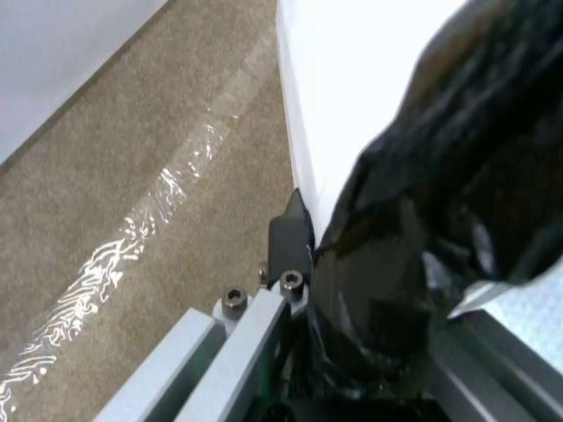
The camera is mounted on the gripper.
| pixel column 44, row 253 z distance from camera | 14.6 in |
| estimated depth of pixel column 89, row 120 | 16.7 in |
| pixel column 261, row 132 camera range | 19.0 in |
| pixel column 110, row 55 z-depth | 16.7 in |
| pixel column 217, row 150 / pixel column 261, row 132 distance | 3.1 in |
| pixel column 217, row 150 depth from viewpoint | 17.9 in |
